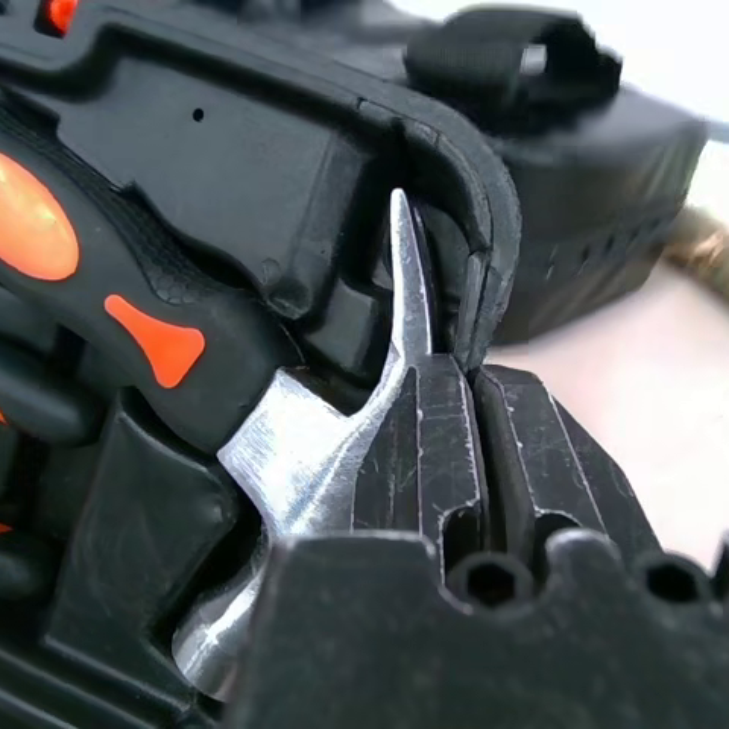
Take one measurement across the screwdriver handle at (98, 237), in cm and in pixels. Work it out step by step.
Actual size ≈ 2.9 cm
Edge pixels: (40, 305), (130, 201)
Size in pixels = √((130 - 40)² + (305 - 201)²) = 138 px
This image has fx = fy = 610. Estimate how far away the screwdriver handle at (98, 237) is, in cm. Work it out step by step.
Distance from the camera = focal length · actual size / size in pixels = 610 · 2.9 / 138 = 12.8 cm
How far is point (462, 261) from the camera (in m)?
0.129
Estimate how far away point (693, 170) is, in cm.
31.8
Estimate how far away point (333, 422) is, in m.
0.118
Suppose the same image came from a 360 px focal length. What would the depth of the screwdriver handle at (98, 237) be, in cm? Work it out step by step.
Distance from the camera = focal length · actual size / size in pixels = 360 · 2.9 / 138 = 7.6 cm
